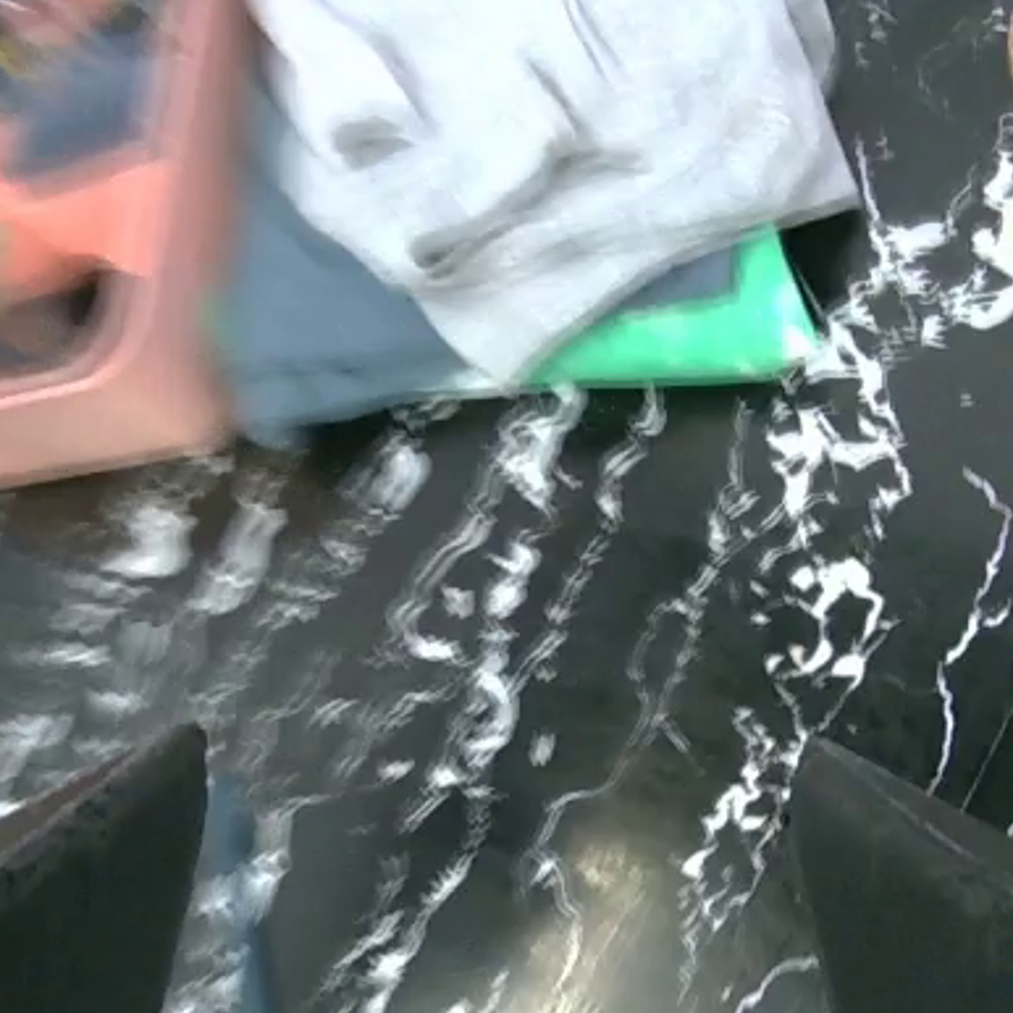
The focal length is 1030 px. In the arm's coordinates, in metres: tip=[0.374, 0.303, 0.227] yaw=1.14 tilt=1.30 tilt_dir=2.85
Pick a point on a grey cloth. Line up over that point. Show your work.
Grey cloth: pixel (520, 153)
Spot straight below the gripper: (779, 918)
Offset right in the picture ≈ -0.048 m
Offset up in the picture ≈ 0.266 m
Picture right, in the arm's axes = (cos(yaw), sin(yaw)) = (cos(1.14), sin(1.14)) = (0.418, 0.909)
Picture up, in the arm's axes = (-sin(yaw), cos(yaw)) = (-0.909, 0.418)
Move = offset right × picture right + offset up × picture up = -0.048 × (0.418, 0.909) + 0.266 × (-0.909, 0.418) = (-0.262, 0.068) m
New position = tip + move = (0.374, 0.303) + (-0.262, 0.068) = (0.112, 0.371) m
Distance to move = √((-0.262)² + 0.068²) = 0.271 m
Lined up before the move (within 0.02 m)? 0.271 ≥ 0.02, so no
